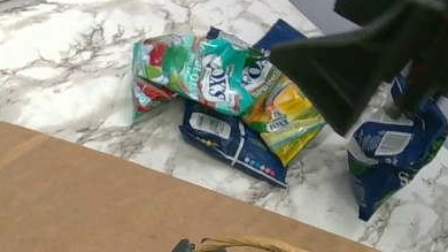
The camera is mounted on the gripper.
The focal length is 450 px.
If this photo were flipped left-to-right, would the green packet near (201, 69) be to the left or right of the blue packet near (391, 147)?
Right

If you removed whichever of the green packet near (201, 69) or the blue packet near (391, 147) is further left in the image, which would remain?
The blue packet

